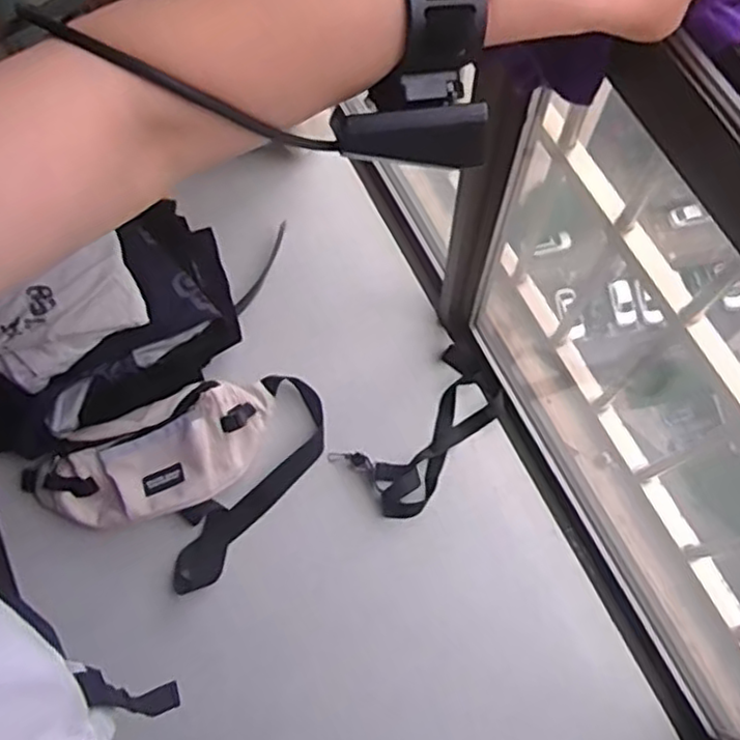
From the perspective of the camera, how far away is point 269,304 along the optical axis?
3.660ft

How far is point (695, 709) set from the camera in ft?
2.806

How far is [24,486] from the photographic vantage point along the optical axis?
0.991 metres

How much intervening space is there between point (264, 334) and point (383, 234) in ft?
0.807

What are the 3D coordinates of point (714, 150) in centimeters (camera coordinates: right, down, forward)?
(19.8, -12.6, 40.0)

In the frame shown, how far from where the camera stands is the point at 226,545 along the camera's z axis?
3.128 feet

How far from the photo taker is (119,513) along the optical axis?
950 mm

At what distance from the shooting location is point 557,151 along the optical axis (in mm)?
764

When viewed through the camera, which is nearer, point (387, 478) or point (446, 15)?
point (446, 15)

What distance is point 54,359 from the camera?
0.907m

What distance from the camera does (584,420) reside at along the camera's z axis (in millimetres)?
1016

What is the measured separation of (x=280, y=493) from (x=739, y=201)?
717 mm

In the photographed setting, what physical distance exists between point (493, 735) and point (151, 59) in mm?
866

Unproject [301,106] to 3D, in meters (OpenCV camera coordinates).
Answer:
(-0.030, -0.114, 0.302)

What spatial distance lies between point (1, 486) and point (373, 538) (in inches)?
20.84

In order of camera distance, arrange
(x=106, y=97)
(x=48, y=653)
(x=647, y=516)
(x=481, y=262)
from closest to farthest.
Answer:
(x=106, y=97), (x=48, y=653), (x=481, y=262), (x=647, y=516)

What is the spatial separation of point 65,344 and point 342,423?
0.394 m

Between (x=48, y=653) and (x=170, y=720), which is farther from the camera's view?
(x=170, y=720)

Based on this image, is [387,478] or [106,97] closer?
[106,97]

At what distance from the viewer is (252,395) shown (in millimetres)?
1006

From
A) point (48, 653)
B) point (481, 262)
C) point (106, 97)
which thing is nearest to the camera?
point (106, 97)

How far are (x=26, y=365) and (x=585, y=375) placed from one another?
0.763 m

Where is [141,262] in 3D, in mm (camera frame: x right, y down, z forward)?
(-322, -151, 984)
